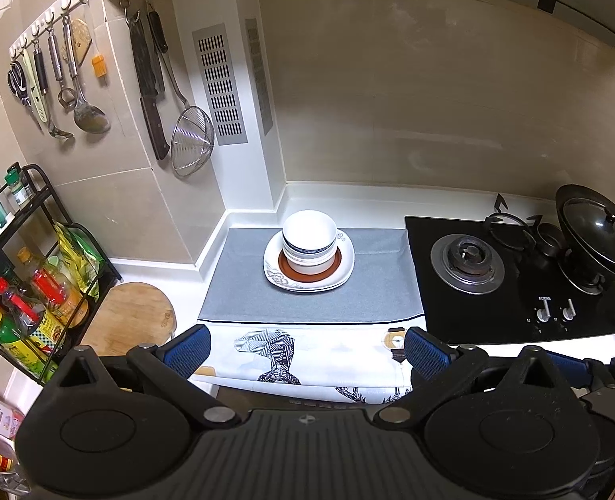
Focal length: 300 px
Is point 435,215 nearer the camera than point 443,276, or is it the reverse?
point 443,276
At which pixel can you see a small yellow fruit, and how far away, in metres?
No small yellow fruit in this image.
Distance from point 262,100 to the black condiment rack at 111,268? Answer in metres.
0.599
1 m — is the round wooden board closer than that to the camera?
Yes.
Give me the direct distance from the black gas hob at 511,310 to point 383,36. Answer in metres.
0.709
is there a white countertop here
Yes.
